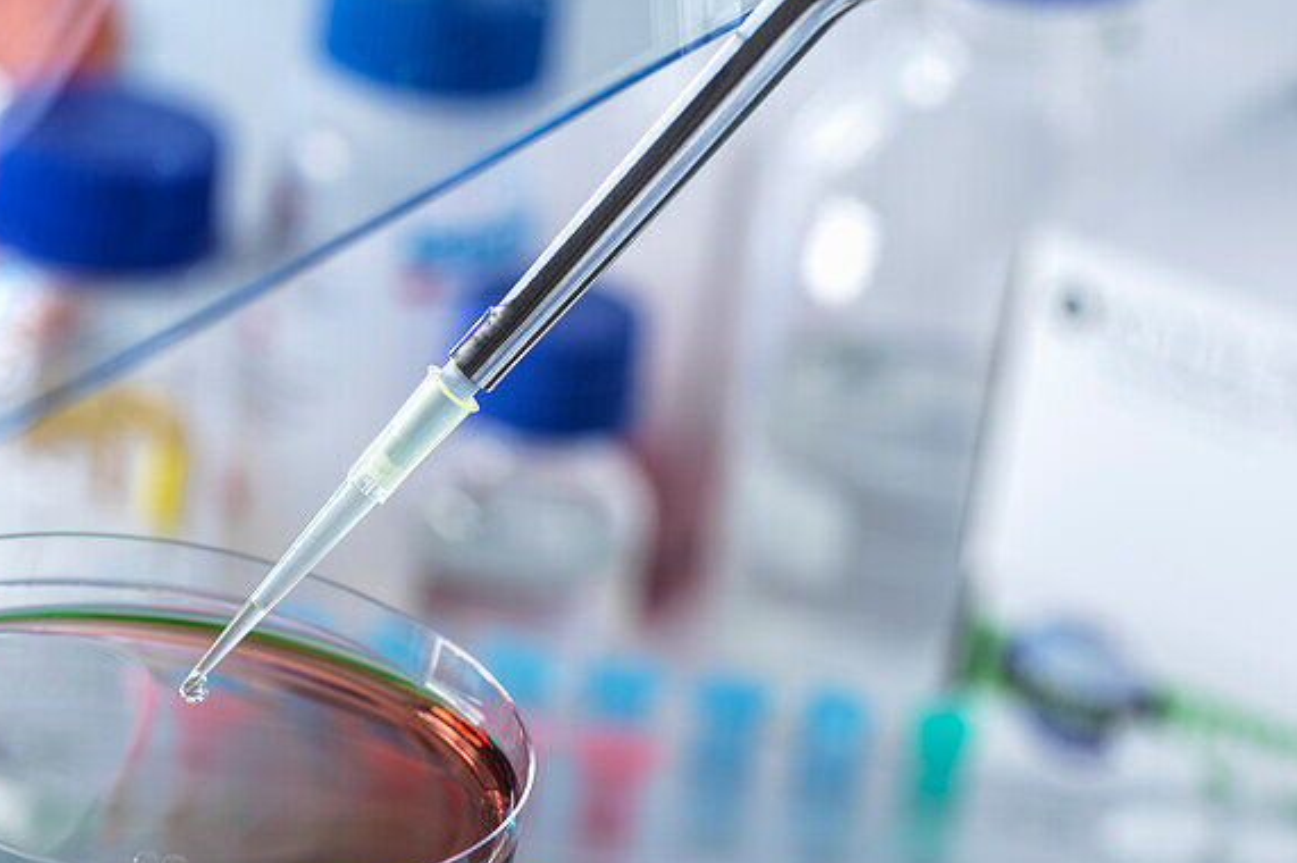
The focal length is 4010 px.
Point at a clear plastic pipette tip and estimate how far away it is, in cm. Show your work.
Location: (346, 507)
Endpoints: (182, 696), (462, 375)
Size in pixels = √((462 - 182)² + (696 - 375)²) = 426 px
Physical size ≈ 5.3 cm
Depth = focal length × physical size / size in pixels = 4010 × 5.3 / 426 = 49.9 cm
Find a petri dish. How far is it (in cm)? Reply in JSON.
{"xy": [148, 780], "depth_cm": 52.0}
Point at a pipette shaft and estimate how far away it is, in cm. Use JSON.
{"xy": [680, 162], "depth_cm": 48.9}
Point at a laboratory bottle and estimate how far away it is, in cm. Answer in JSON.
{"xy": [909, 280], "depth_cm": 90.0}
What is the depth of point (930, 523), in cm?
89.4
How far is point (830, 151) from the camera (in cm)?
89.9
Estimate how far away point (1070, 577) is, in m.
0.833
